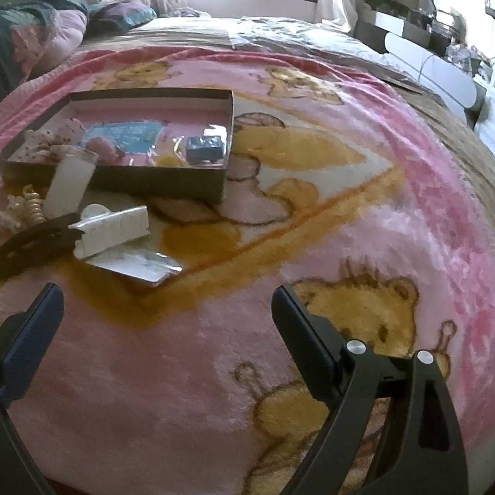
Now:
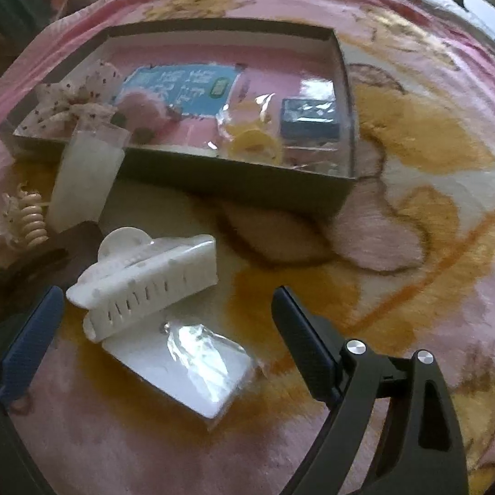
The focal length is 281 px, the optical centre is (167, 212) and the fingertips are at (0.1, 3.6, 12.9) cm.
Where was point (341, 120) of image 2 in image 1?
[223, 145]
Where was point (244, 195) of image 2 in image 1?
[165, 191]
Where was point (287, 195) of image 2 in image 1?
[189, 186]
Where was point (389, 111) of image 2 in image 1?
[268, 140]
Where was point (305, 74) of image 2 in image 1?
[209, 123]
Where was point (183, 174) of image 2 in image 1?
[128, 180]
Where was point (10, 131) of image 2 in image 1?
[4, 160]
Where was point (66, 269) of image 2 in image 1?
[59, 239]
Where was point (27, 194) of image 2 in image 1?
[29, 193]
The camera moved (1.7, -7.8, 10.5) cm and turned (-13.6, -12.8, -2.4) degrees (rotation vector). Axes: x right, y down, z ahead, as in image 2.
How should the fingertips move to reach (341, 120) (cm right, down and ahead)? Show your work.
In image 1: (223, 145)
Lens distortion: too large to triangulate
Estimated depth ≈ 15.4 cm
Right of the camera ≈ 11.6 cm
Down from the camera ≈ -6.2 cm
Offset = (right, down, depth) − fingertips = (11.6, -6.2, 15.4) − (0.1, 3.6, 12.9) = (11.5, -9.8, 2.5) cm
Between the fingers? no
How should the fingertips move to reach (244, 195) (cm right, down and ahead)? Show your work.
In image 1: (165, 191)
Lens distortion: small
Corrected for the turn = (165, 191) rotated by (13.6, 12.8, 2.4) degrees = (233, 121)
Disparity in y = 121 − 195 = -74 px
Pixels from centre = 121 − 212 = -91 px
Depth = (focal length × move down − pixels from centre × move ahead) / disparity = (281 × (-7.8) − (-91) × 10.5) / (-74) = (-2191.8 − (-955.5)) / (-74) = -1236.3 / (-74) = 16.7 cm
Right of the camera ≈ 4.7 cm
Down from the camera ≈ -1.1 cm
Offset = (right, down, depth) − fingertips = (4.7, -1.1, 16.7) − (0.1, 3.6, 12.9) = (4.6, -4.7, 3.8) cm
Between the fingers? no
